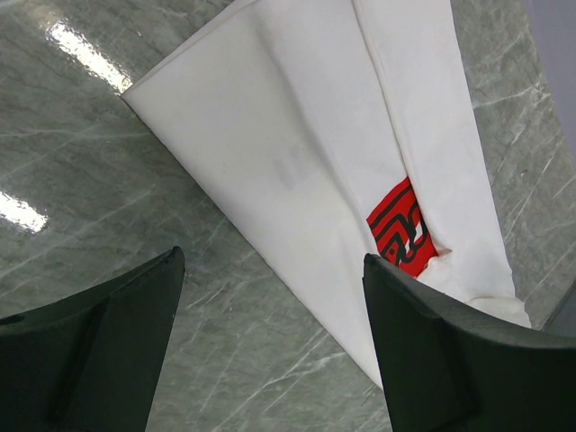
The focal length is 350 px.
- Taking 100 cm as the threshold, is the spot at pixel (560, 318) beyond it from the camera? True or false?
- False
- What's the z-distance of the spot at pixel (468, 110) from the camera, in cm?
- ~38.0 cm
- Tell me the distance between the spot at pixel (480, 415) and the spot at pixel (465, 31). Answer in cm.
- ~38.8 cm
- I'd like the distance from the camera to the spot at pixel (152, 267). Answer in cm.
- ~12.3 cm
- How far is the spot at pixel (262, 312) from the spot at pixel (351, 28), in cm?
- ~25.7 cm
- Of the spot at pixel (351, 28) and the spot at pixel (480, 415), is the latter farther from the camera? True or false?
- False
